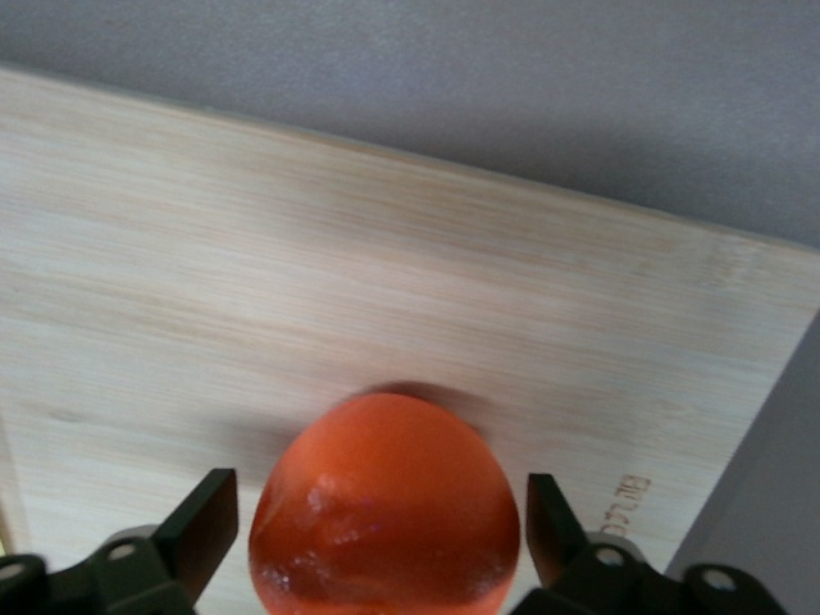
After turning this image 90 degrees to the right, is the cutting board at pixel 214,276 in the top or bottom half? Answer: top
Does moving the cutting board at pixel 214,276 to the image centre require increasing its x-coordinate? Answer: yes
